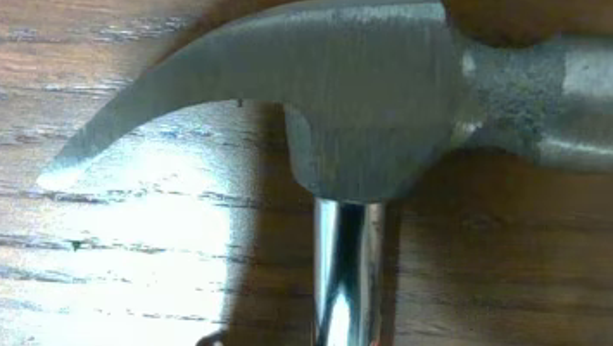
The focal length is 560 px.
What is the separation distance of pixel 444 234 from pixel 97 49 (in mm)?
54

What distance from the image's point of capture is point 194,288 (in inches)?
3.57

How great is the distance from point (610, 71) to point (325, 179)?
3.3 centimetres

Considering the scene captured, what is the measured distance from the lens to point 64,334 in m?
0.097

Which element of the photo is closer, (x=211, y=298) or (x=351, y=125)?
(x=351, y=125)

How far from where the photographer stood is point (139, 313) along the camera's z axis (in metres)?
0.094

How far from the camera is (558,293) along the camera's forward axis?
82 mm

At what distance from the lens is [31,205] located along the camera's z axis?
0.292 ft

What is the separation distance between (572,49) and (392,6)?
0.79 inches

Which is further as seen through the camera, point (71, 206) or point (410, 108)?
point (71, 206)

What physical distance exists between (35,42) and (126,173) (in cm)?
2.0

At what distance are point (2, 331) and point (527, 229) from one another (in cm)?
8.7

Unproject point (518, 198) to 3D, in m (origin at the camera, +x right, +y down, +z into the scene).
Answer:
(0.031, 0.004, 0.078)

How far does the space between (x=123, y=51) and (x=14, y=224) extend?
1.30 inches

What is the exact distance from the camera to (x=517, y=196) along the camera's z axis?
78mm

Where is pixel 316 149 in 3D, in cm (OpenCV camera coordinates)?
(0.1, -0.3, 6.4)

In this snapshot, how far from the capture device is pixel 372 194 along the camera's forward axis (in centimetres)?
6.4

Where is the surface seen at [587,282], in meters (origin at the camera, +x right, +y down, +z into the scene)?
(0.044, 0.017, 0.081)

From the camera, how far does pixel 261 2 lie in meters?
0.074

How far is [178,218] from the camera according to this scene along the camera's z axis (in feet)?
0.284

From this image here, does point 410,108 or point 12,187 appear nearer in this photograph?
point 410,108
